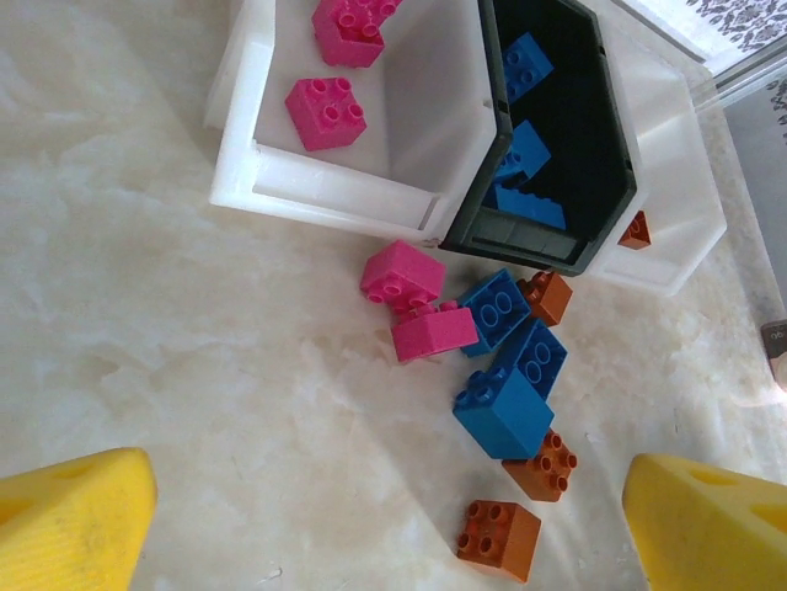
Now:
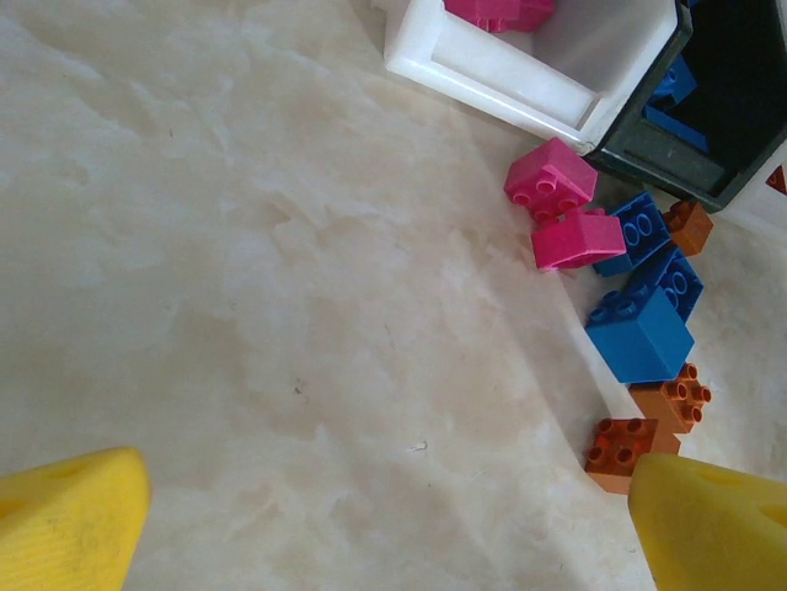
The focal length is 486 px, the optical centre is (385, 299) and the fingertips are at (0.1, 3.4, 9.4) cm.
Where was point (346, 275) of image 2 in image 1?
[185, 413]
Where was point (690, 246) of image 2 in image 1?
[549, 317]
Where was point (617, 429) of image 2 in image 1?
[483, 513]
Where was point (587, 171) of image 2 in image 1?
[432, 268]
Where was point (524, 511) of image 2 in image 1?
out of view
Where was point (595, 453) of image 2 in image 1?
[464, 541]
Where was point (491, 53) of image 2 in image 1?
[317, 176]
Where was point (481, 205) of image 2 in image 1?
[335, 308]
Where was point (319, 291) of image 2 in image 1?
[154, 437]
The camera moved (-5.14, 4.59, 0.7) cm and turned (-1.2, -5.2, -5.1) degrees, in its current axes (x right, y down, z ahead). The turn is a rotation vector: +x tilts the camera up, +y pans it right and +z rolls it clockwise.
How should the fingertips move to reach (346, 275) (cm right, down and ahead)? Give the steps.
In image 1: (185, 413)
Lens distortion: small
With the camera's turn undone = (185, 413) rotated by (1.2, 5.2, 5.1) degrees = (227, 383)
Disparity in x = 227 − 346 = -119 px
Pixels from centre = 227 − 385 = -158 px
Depth = (focal length × move right − pixels from centre × move ahead) / disparity = (486 × (-5.14) − (-158) × 0.7) / (-119) = (-2498.04 − (-110.6)) / (-119) = -2387.44 / (-119) = 20.1 cm
Right of the camera = (x − centre x) × depth / focal length = (346 − 385) × 20.1 / 486 = -1.6 cm
Down from the camera = (y − centre y) × depth / focal length = (275 − 299) × 20.1 / 486 = -1.0 cm
Offset = (right, down, depth) − fingertips = (-1.6, -1.0, 20.1) − (0.1, 3.4, 9.4) = (-1.7, -4.4, 10.7) cm
Would closing now pinch that exact spot? no
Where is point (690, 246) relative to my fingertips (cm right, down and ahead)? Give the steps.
In image 1: (549, 317)
Lens distortion: small
With the camera's turn undone = (549, 317) rotated by (1.2, 5.2, 5.1) degrees = (598, 324)
Disparity in x = 598 − 690 = -92 px
Pixels from centre = 598 − 385 = 213 px
Depth = (focal length × move right − pixels from centre × move ahead) / disparity = (486 × (-5.14) − 213 × 0.7) / (-92) = (-2498.04 − 149.1) / (-92) = -2647.14 / (-92) = 28.8 cm
Right of the camera ≈ 18.3 cm
Down from the camera ≈ -3.2 cm
Offset = (right, down, depth) − fingertips = (18.3, -3.2, 28.8) − (0.1, 3.4, 9.4) = (18.2, -6.6, 19.4) cm
Would closing now pinch that exact spot? no
